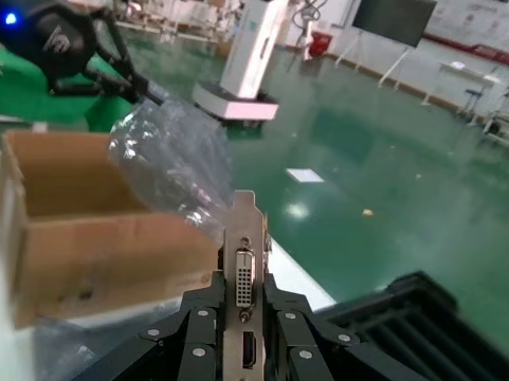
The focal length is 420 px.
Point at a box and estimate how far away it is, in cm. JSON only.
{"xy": [85, 250], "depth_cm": 51.4}
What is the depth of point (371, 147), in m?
4.204
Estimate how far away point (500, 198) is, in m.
3.888
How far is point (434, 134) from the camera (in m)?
5.464
